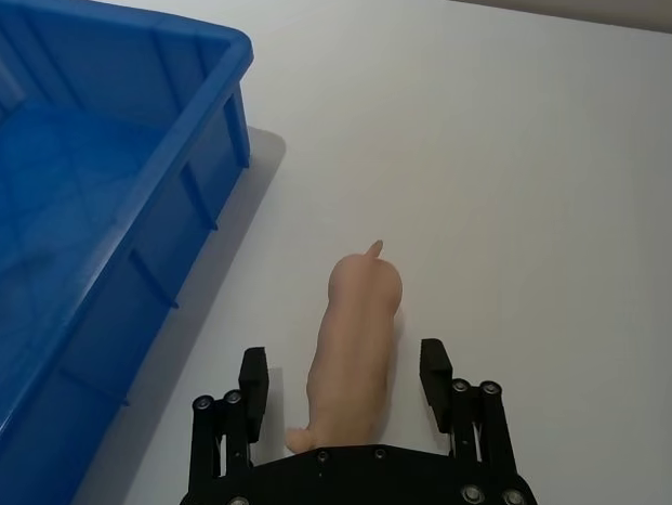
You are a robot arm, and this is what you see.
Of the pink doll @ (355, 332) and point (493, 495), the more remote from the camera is the pink doll @ (355, 332).
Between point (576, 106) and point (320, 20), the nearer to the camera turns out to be point (576, 106).
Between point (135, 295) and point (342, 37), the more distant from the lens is point (342, 37).
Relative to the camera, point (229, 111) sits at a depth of 0.210 meters.
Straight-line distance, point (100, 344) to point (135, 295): 0.023 meters.
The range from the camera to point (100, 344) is 0.152 meters.
